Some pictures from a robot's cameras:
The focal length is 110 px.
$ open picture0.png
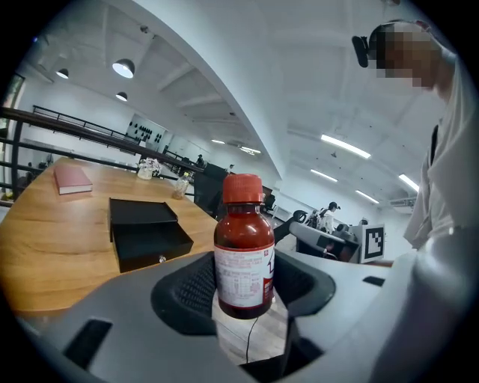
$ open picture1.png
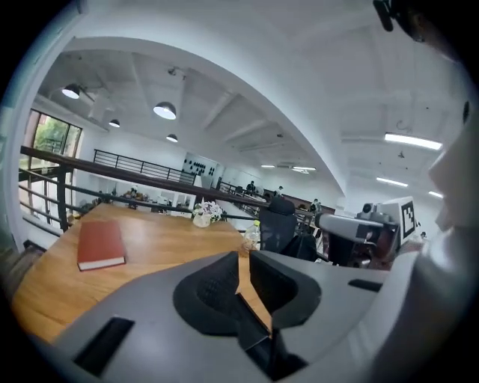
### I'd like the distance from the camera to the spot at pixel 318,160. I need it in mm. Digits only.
2158

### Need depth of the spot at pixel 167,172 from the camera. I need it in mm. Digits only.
5305

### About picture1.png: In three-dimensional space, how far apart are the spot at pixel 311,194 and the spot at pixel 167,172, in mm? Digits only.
7471

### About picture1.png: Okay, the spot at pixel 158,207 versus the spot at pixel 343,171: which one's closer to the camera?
spot at pixel 158,207

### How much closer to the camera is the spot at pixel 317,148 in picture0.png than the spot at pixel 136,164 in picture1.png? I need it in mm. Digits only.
669

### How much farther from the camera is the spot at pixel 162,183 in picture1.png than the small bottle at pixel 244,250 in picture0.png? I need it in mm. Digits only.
733

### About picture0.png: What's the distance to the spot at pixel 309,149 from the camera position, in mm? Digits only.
4042

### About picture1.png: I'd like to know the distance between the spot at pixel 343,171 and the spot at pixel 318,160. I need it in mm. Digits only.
2282

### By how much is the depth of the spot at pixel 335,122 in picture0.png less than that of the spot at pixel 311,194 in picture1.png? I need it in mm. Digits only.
2890

